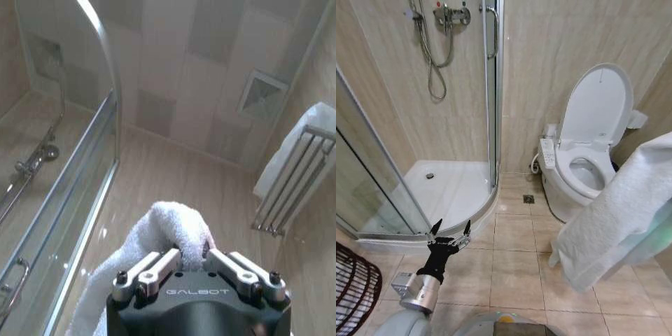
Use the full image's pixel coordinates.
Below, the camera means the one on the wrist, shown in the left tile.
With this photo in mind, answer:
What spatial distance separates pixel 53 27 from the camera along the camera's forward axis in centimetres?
158.9

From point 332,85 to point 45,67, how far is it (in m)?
1.635

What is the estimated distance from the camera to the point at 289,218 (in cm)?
115.5

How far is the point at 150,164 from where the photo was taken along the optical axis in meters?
1.729

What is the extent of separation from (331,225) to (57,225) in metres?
1.125

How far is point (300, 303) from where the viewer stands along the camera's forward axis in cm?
99.8

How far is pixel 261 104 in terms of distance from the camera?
1587 mm

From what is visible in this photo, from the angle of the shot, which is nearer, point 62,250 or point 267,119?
point 62,250

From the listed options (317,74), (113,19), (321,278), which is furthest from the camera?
(113,19)

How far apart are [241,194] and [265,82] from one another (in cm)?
64.7

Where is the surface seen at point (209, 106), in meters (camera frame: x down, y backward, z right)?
(-0.344, -1.672, 0.308)

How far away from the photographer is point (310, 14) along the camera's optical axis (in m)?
1.267

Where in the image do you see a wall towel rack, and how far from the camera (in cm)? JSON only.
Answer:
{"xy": [302, 174], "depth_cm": 100.6}

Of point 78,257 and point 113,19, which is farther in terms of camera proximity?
point 113,19

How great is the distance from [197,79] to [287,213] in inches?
34.85

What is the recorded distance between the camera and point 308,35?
4.319 ft

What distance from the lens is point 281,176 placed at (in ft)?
3.384

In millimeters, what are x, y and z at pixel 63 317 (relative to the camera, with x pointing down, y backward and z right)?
(532, -1080, -491)
